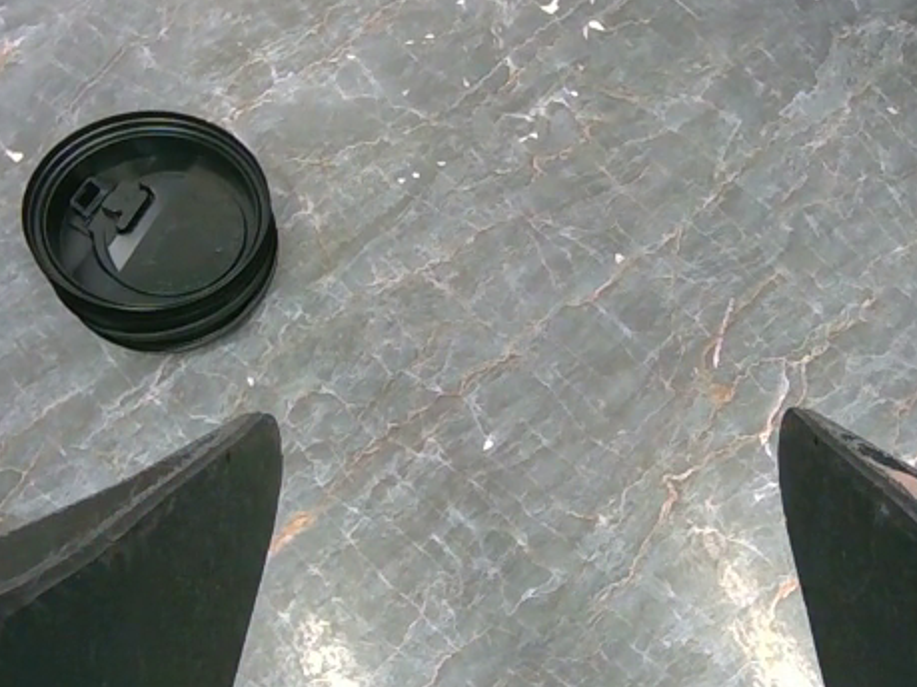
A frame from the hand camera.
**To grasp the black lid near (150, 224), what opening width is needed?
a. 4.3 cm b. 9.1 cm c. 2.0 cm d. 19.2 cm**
b.

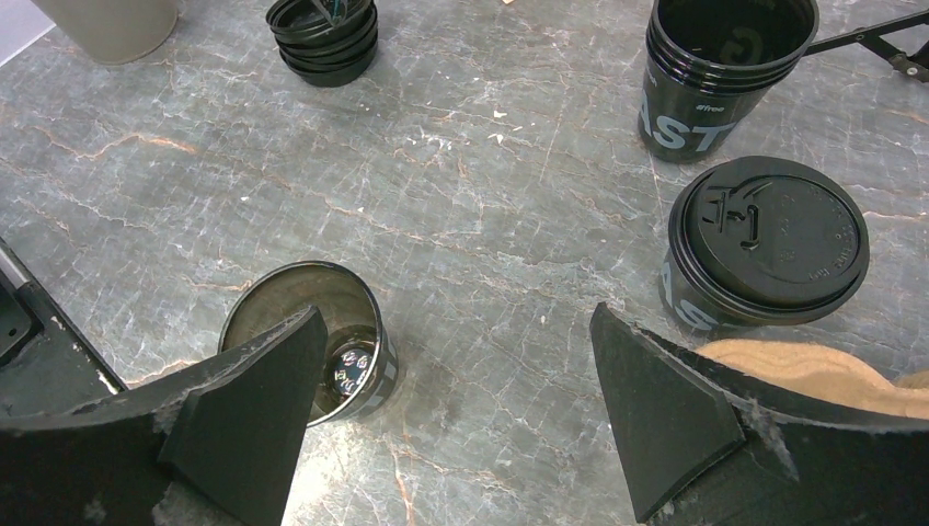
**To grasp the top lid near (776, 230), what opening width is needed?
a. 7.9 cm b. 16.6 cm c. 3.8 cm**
a.

